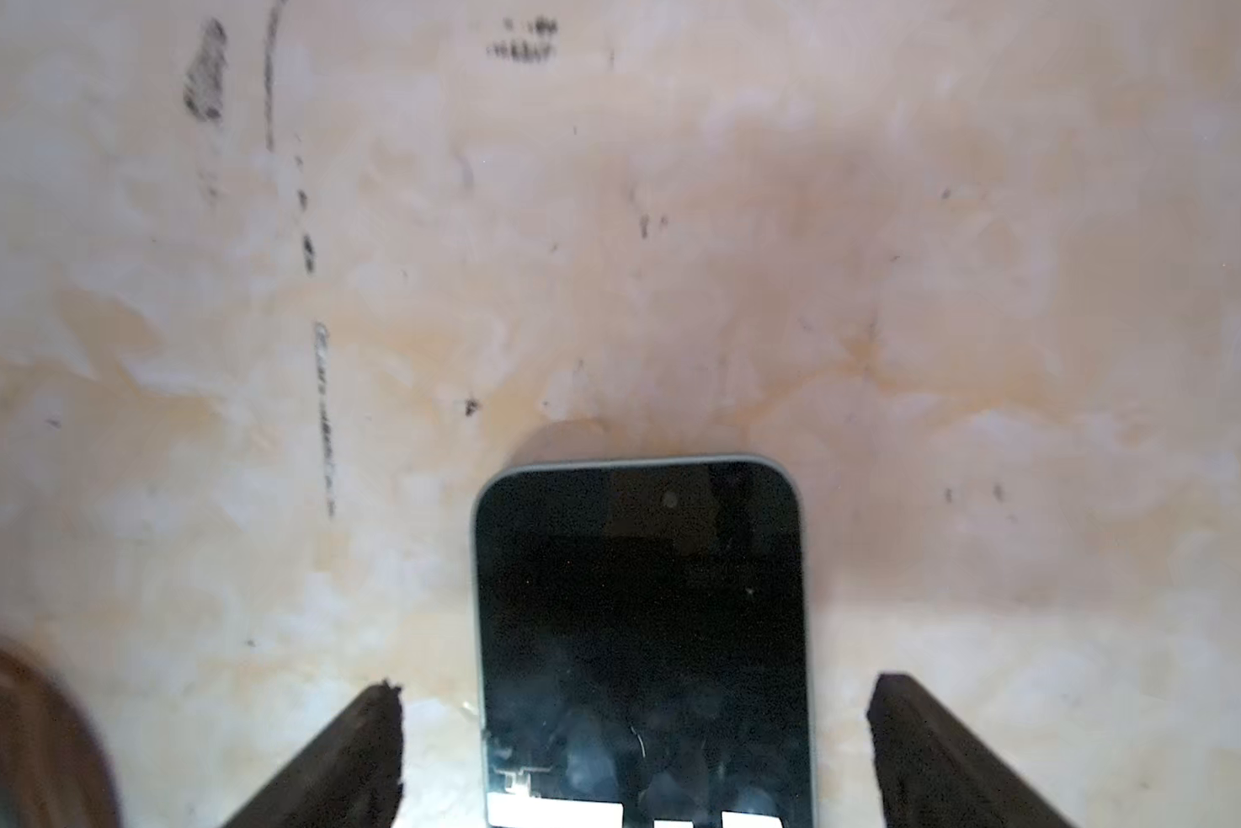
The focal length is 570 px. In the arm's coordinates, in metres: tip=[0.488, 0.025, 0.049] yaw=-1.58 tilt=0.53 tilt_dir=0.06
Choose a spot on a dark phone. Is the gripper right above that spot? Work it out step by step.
Dark phone: pixel (645, 612)
Going straight down, the gripper lands at: (636, 666)
Gap right in the image ≈ 0.002 m
Gap up in the image ≈ 0.011 m
Image right, in the arm's axes = (cos(yaw), sin(yaw)) = (cos(-1.58), sin(-1.58)) = (-0.009, -1.000)
Image up, in the arm's axes = (-sin(yaw), cos(yaw)) = (1.000, -0.009)
Move = gap right * image right + gap up * image up = 0.002 * (-0.009, -1.000) + 0.011 * (1.000, -0.009) = (0.011, -0.002) m
Target = tip + move = (0.488, 0.025) + (0.011, -0.002) = (0.499, 0.023) m
Length of the move = sqrt(0.011^2 + (-0.002)^2) = 0.011 m
Lined up (within 0.02 m)? 0.011 < 0.02, so yes
